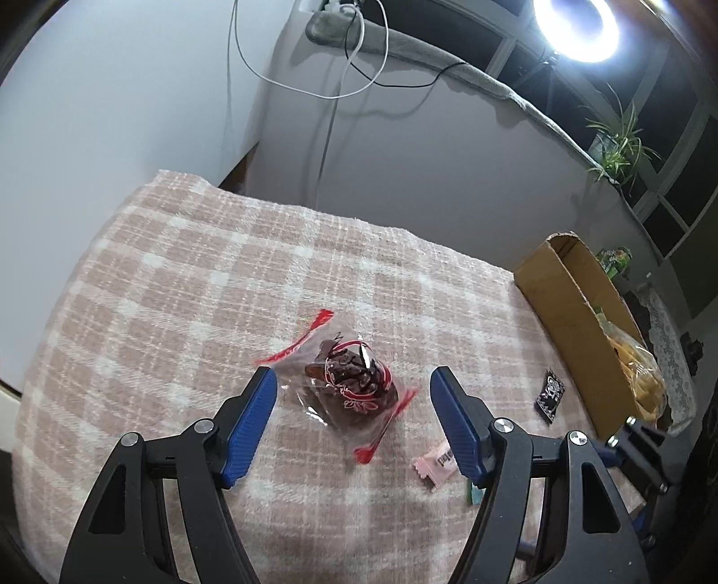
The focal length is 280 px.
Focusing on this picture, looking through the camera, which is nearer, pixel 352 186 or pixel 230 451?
pixel 230 451

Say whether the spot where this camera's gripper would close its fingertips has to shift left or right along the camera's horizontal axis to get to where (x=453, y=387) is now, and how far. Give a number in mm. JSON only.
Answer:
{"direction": "right", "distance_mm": 38}

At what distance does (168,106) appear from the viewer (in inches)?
6.61

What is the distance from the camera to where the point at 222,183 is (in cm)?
54.7

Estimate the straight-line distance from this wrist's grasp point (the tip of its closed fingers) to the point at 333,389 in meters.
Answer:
0.014

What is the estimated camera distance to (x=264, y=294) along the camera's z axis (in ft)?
0.525

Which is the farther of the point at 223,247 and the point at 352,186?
the point at 352,186

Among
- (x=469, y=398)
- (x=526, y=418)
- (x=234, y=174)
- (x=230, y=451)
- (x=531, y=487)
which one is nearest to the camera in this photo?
(x=230, y=451)

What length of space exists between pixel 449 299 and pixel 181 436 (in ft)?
0.654

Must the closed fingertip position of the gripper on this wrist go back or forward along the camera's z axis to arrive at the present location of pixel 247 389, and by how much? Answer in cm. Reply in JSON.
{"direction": "back", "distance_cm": 3.9}

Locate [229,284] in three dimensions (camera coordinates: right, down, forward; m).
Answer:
(-0.075, -0.009, 0.156)

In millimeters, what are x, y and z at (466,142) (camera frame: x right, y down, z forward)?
(245, -340, 497)

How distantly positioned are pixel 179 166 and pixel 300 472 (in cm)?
31.8

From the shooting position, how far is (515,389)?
18.0 cm

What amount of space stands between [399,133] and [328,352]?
0.538 meters

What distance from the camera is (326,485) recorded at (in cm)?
10.9

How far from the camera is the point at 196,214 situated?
173 mm

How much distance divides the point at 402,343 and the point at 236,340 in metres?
0.100

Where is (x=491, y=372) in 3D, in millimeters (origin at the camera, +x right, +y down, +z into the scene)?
(102, 55, 182)

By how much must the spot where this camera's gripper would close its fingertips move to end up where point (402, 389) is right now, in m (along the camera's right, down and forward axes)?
(0.029, 0.018, 0.023)

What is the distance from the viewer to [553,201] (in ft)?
1.864

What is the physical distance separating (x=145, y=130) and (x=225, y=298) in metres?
0.179

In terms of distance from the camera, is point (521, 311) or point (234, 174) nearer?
point (521, 311)

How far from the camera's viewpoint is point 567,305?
0.674 feet

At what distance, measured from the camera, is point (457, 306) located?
0.686 feet

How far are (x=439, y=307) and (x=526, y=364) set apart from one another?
0.098m

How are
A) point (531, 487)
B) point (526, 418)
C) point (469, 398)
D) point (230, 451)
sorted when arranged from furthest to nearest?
point (526, 418) > point (531, 487) > point (469, 398) > point (230, 451)
